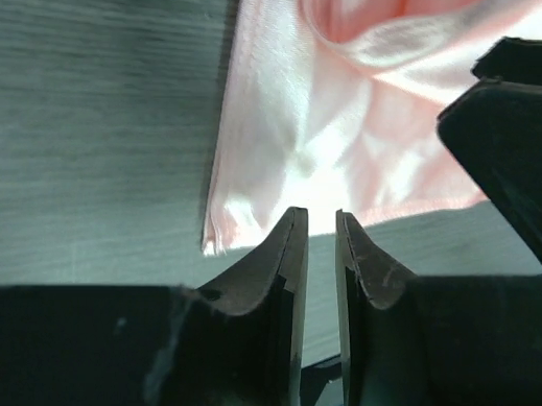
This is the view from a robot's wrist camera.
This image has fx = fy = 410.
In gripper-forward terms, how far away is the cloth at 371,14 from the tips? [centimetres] The cloth at 371,14 is 5.0cm ahead.
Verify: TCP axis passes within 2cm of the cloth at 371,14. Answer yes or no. no
